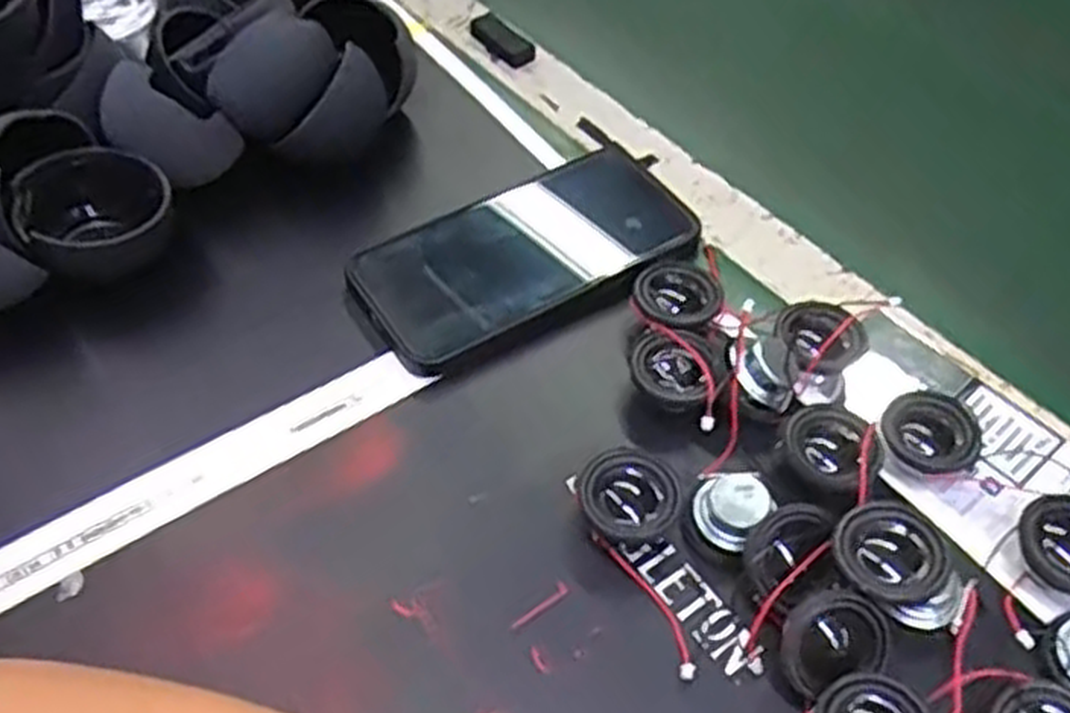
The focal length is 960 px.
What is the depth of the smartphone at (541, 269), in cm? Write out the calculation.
Edge pixels: (374, 325), (658, 179)
Actual size across the line of sight ≈ 14.1 cm
Size in the image = sqrt((658 - 374)^2 + (325 - 179)^2) = 319 px
Distance from the camera = focal length * actual size / size in the image = 960 * 14.1 / 319 = 42.4 cm
